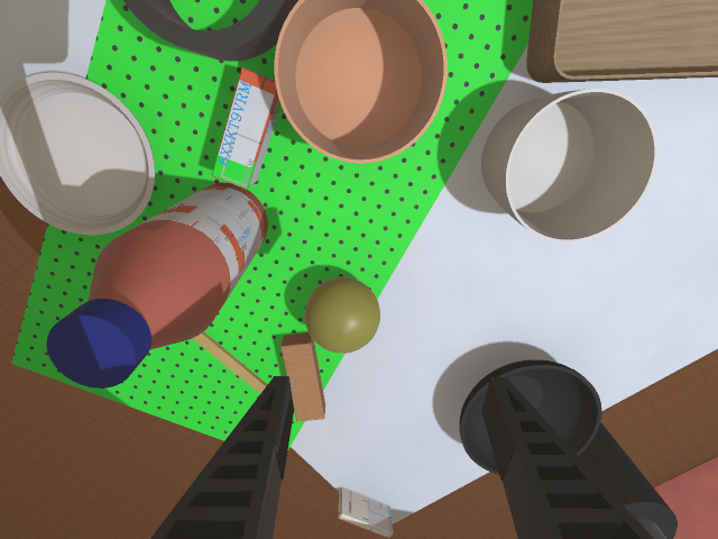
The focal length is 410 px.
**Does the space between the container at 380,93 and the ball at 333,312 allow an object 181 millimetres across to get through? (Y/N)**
N.

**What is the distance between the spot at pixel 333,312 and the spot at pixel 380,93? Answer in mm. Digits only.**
152

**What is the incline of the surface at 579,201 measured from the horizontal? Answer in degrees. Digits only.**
85

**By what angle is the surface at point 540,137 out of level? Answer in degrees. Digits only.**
0

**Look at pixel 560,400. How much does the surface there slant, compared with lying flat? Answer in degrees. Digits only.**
33

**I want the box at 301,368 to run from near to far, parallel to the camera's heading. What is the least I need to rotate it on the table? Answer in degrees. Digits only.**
3

